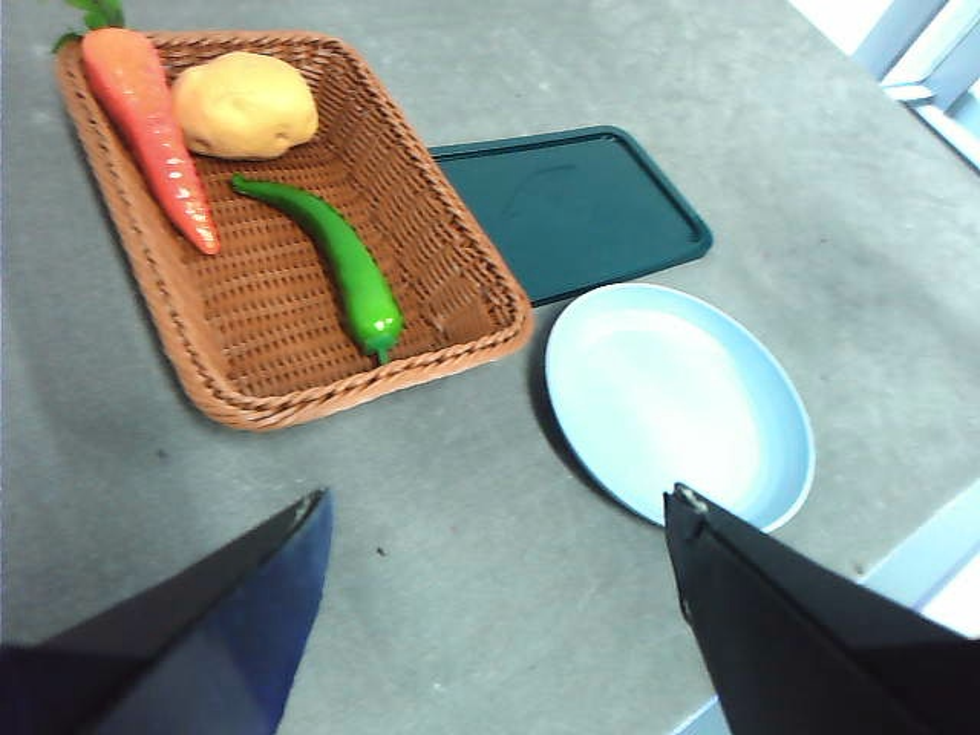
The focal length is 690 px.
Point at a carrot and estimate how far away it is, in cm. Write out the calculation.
Location: (150, 129)
Endpoints: (103, 30), (215, 253)
Span in the image = √((215 - 103)² + (253 - 30)²) = 250 px
True span ≈ 13.9 cm
Distance = focal length · true span / span in the image = 690 · 13.9 / 250 = 38.4 cm
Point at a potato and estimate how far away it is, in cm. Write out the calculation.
Location: (242, 104)
Endpoints: (182, 131), (308, 84)
Span in the image = √((308 - 182)² + (131 - 84)²) = 134 px
True span ≈ 8.5 cm
Distance = focal length · true span / span in the image = 690 · 8.5 / 134 = 43.8 cm
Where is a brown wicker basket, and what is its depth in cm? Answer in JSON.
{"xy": [461, 261], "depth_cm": 43.6}
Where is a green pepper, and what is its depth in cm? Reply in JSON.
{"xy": [334, 258], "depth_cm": 41.8}
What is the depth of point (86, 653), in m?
0.07
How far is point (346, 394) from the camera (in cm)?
33.9
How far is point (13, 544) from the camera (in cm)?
31.4
